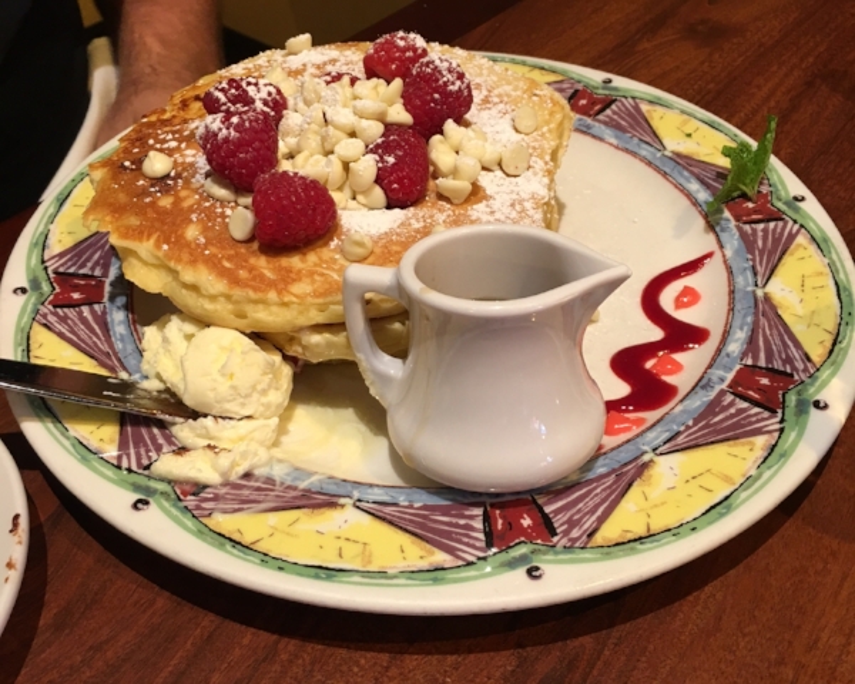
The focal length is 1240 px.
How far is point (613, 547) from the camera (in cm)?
34.8
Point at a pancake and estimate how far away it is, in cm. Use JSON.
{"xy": [307, 274], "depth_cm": 39.5}
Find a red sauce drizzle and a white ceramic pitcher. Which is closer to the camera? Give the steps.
Red sauce drizzle: at (657, 348), depth: about 43.2 cm
White ceramic pitcher: at (489, 355), depth: about 34.8 cm
Comparison: 34.8 < 43.2
Closer: white ceramic pitcher
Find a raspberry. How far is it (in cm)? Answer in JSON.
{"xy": [291, 210], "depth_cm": 38.6}
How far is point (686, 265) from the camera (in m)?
0.458
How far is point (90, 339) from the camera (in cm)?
42.5
